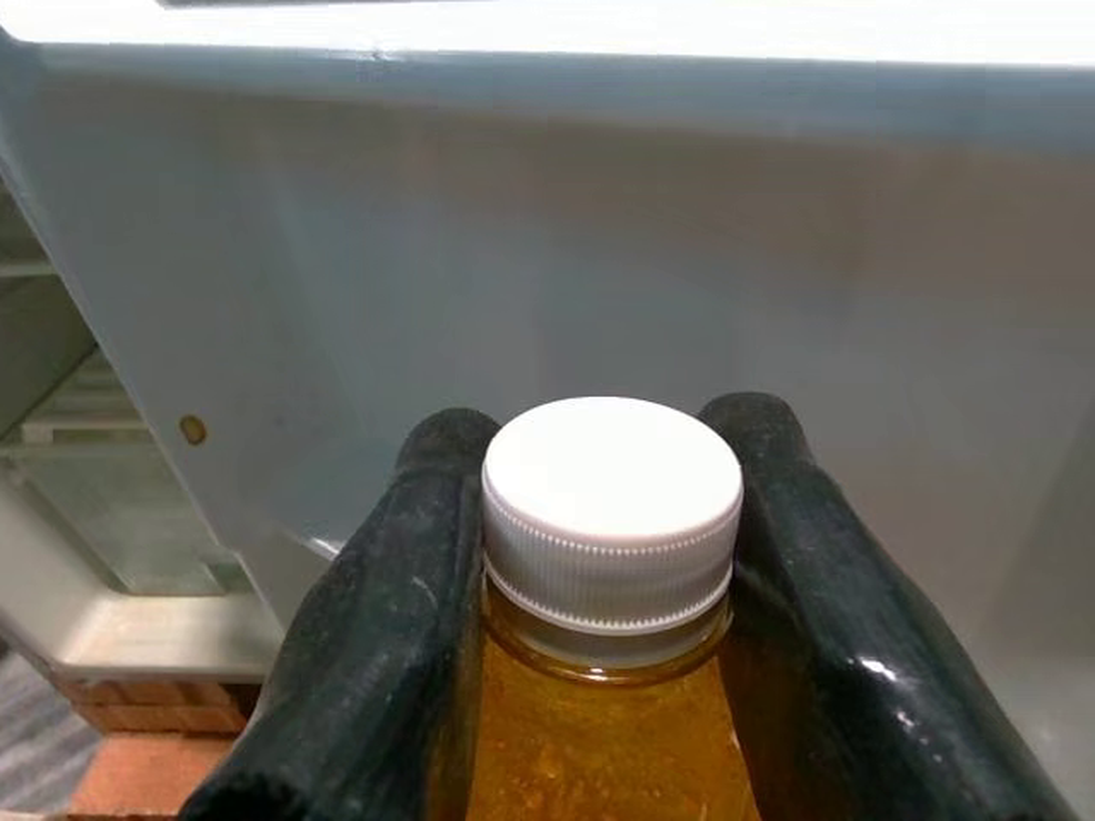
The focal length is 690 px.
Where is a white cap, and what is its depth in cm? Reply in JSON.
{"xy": [615, 507], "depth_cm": 6.6}
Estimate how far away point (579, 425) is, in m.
0.08
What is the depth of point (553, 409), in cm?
8.3
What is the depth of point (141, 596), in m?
0.77
